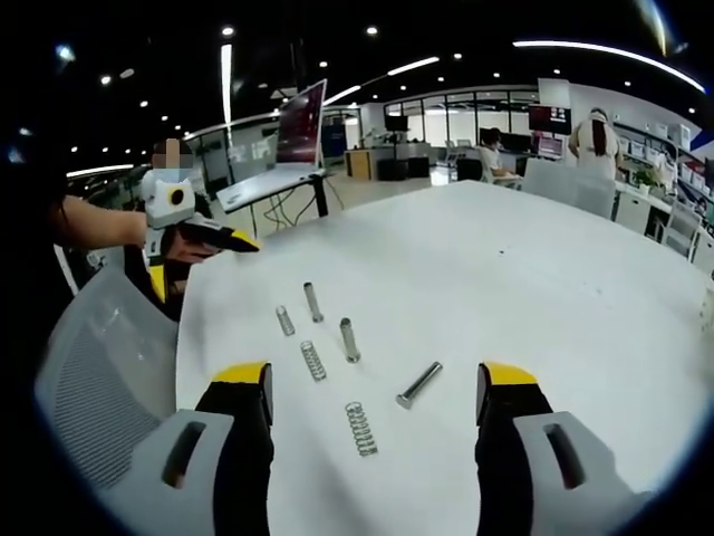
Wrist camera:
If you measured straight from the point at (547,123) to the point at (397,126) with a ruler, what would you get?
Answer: 307.2 cm.
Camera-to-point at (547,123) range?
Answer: 193.6 cm.
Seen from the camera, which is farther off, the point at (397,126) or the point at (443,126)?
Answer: The point at (443,126).
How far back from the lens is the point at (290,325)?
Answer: 29.6 cm.
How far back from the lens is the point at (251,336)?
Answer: 28.8 cm.
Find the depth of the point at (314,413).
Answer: 18.9 cm.
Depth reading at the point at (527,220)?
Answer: 54.9 cm.
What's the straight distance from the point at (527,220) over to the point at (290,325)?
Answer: 64.0 cm.
